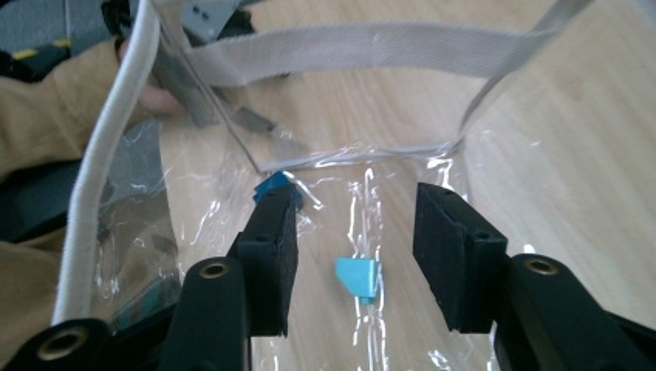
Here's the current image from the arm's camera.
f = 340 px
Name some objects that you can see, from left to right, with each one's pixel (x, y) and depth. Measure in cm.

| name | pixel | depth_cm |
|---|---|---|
| clear plastic bag | [356, 146] | 33.2 |
| light blue block | [361, 275] | 25.9 |

